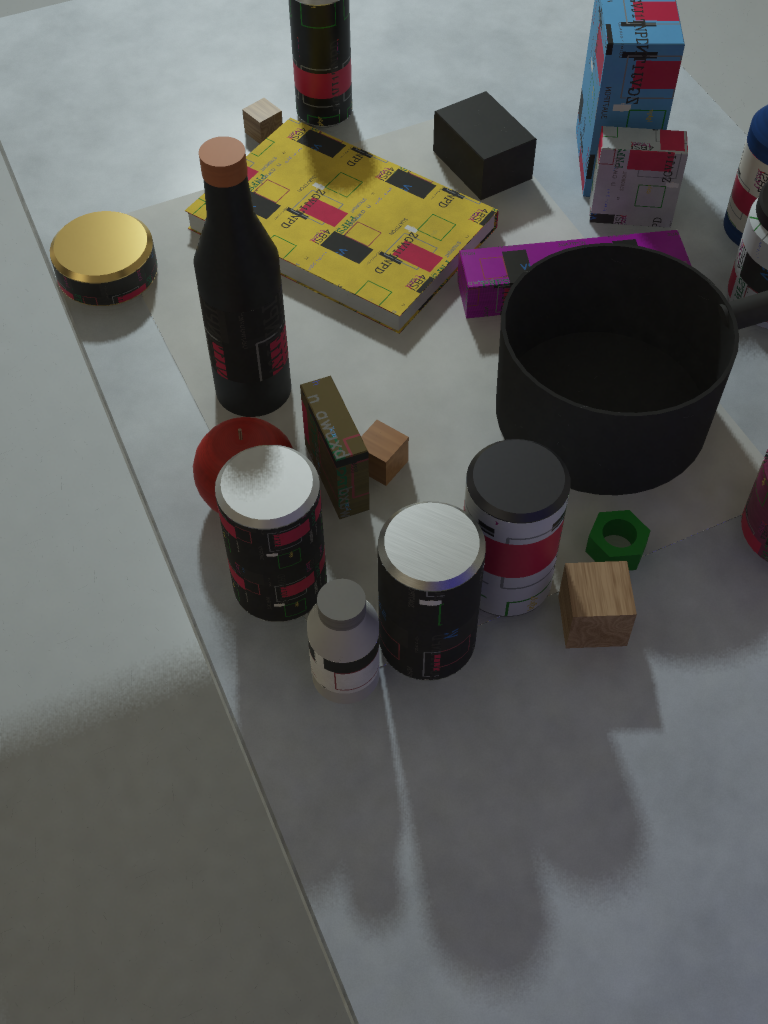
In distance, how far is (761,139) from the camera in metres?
1.01

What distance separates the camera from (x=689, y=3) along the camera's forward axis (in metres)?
2.50

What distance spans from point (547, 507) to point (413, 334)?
0.978 feet

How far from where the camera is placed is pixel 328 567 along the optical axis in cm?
90.5

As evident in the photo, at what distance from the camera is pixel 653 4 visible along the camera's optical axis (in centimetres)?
103.4

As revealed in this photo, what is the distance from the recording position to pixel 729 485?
94.5cm

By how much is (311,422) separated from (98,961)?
32.21 inches

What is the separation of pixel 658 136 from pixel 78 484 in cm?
105.2

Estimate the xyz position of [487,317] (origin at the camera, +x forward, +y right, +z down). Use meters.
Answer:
(1.046, 0.085, -0.161)

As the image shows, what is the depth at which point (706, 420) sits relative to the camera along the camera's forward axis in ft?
2.99

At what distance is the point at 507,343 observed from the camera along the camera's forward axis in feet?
2.95

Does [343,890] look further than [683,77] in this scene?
No

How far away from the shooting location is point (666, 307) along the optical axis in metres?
0.98

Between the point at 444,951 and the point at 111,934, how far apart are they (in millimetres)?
813

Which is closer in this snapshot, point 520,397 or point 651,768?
point 651,768

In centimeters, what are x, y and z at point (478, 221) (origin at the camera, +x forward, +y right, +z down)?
(108.2, 8.1, -24.8)

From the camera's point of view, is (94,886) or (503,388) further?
(94,886)
